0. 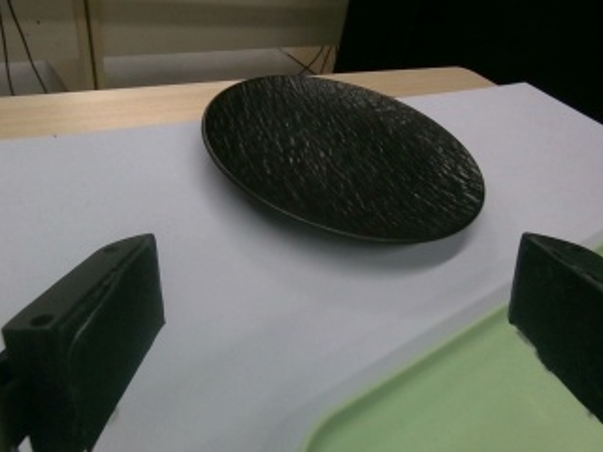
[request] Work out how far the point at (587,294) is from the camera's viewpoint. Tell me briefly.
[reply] Depth: 7.3 centimetres.
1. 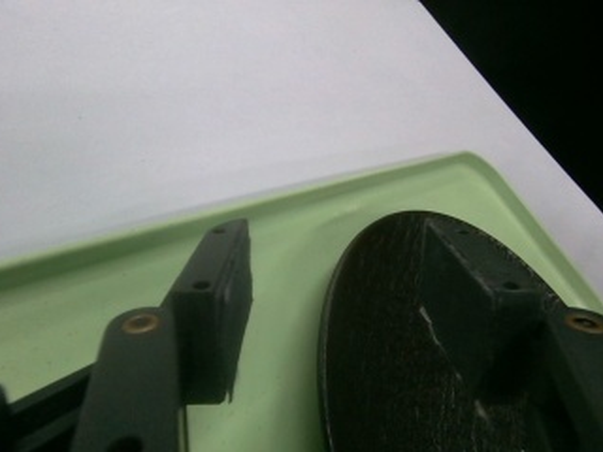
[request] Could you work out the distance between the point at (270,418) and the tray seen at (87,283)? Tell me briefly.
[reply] 7.5 centimetres
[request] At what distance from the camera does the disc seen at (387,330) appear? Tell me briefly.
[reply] It's roughly 16.5 centimetres from the lens.
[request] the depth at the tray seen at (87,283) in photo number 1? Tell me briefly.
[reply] Around 12.8 centimetres.
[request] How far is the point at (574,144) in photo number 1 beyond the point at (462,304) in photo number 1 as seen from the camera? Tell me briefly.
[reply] Around 65.3 centimetres deeper.
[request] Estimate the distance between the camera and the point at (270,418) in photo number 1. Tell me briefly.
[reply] Looks like 13.9 centimetres.
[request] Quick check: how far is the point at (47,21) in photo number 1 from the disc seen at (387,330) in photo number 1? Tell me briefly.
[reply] Looks like 20.4 centimetres.
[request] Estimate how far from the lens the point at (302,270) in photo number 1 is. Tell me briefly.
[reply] Estimated at 18.1 centimetres.
